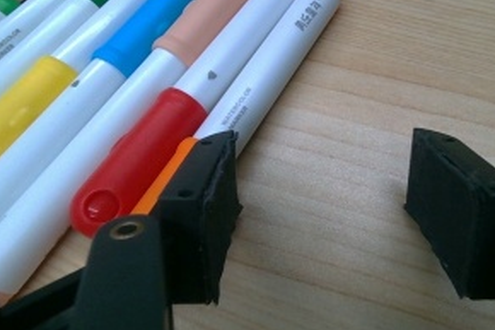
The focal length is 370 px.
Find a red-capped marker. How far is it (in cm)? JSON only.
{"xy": [188, 108], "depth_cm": 11.2}
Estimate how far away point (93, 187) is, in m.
0.098
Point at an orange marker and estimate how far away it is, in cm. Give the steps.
Position in the image: (272, 67)
Edge pixels: (229, 89), (261, 115)
Apparent span = √((261 − 229)² + (115 − 89)²) = 41 px
Physical span ≈ 1.3 cm
Distance from the camera = focal length × physical span / apparent span = 370 × 1.3 / 41 = 11.7 cm
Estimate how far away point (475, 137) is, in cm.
12.0
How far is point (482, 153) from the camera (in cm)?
11.6
